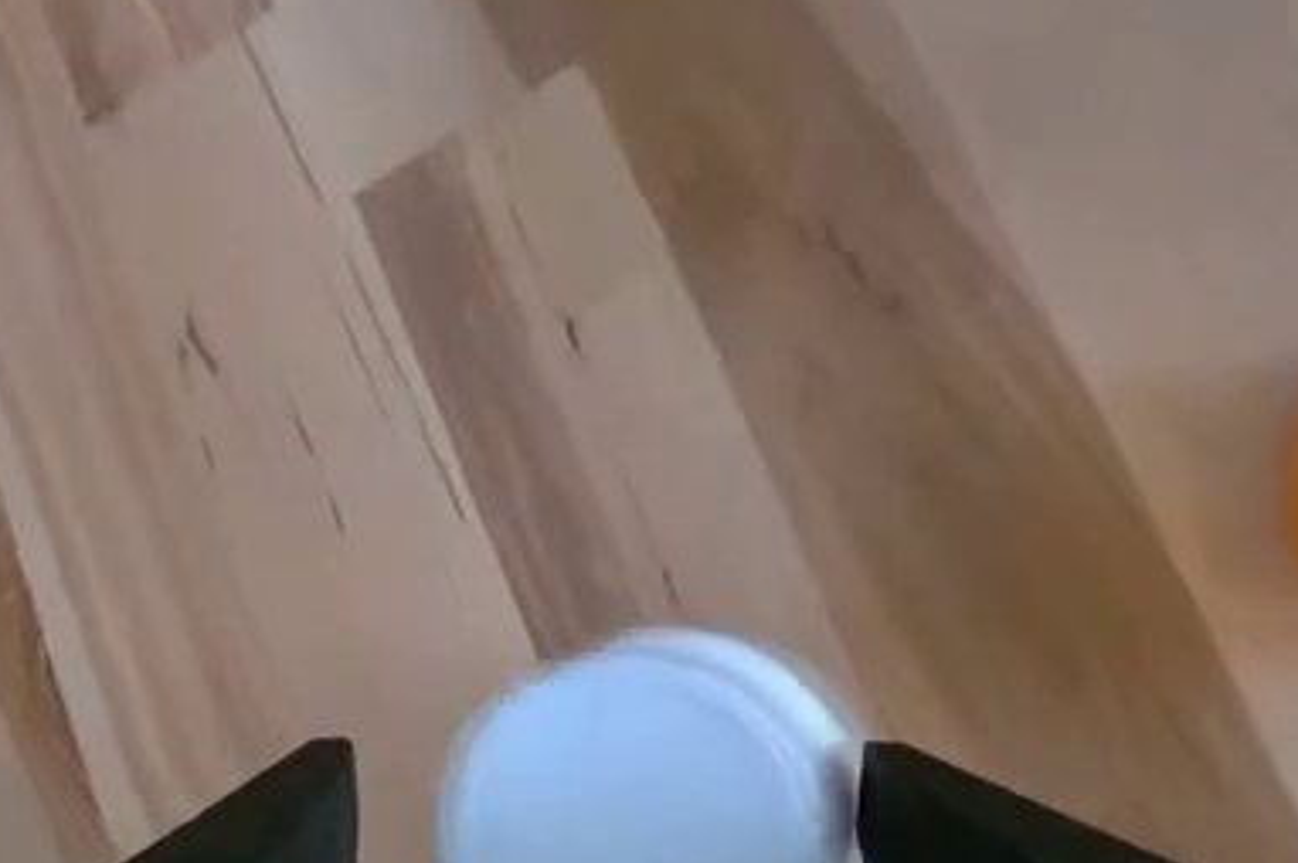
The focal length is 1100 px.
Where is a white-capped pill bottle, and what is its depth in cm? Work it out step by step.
Pixel: (647, 834)
Edge pixels: (440, 840), (857, 840)
Apparent size = 857 - 440 = 417 px
Actual size ~ 3.5 cm
Depth = focal length * actual size / apparent size = 1100 * 3.5 / 417 = 9.2 cm
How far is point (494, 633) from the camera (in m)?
0.178
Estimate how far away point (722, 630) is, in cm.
16.6
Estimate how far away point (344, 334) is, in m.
0.189
